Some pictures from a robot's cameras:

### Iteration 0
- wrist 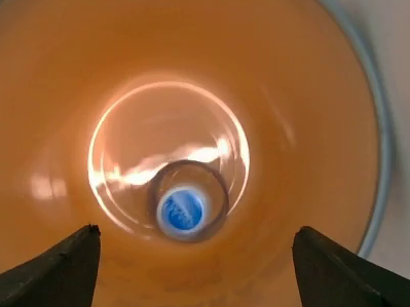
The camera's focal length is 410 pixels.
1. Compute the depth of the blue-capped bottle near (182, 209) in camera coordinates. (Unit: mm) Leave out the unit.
434

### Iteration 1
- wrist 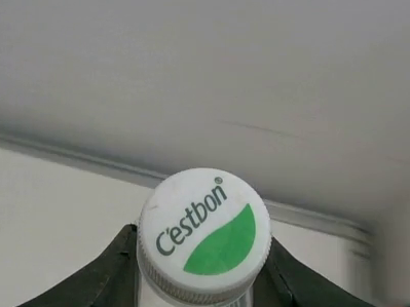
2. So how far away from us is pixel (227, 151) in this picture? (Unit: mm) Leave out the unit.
761

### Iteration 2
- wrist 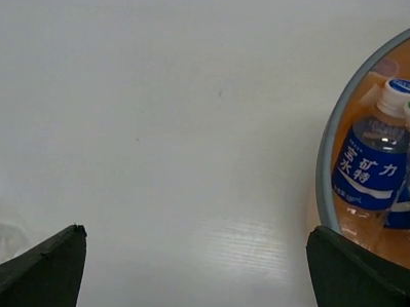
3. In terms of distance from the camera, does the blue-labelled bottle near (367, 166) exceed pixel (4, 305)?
Yes.
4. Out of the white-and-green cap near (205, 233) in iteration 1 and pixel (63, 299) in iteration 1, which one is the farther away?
white-and-green cap near (205, 233) in iteration 1

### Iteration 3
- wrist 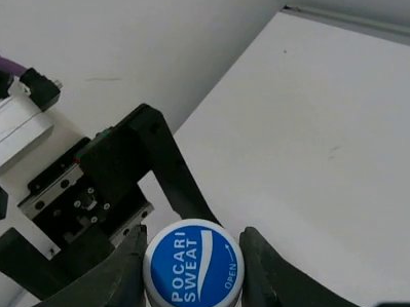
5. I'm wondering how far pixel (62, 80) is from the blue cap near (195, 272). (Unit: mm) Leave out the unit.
795
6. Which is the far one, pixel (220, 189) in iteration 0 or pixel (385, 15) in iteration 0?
pixel (220, 189) in iteration 0
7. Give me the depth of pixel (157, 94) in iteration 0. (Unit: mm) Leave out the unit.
433
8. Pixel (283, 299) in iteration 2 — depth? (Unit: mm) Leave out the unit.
472
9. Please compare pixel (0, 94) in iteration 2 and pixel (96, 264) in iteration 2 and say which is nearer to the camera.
pixel (96, 264) in iteration 2
